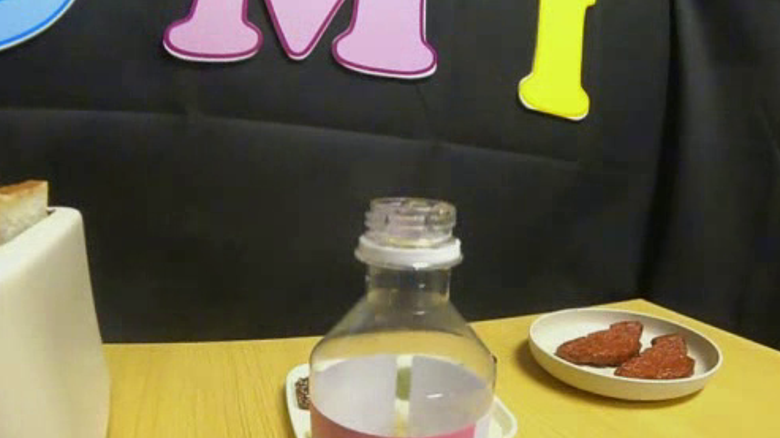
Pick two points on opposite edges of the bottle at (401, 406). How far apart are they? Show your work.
Physical size ≈ 5.5 cm
Opposite edges: (310, 406), (491, 406)
Apparent size = 491 − 310 = 181 px
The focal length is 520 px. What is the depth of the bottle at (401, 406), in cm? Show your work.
Distance from the camera = focal length × physical size / apparent size = 520 × 5.5 / 181 = 15.8 cm
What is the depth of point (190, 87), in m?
0.502
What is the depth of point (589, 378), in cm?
42.8
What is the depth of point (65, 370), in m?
0.215
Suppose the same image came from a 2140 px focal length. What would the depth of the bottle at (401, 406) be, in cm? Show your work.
Distance from the camera = focal length × physical size / apparent size = 2140 × 5.5 / 181 = 65.0 cm
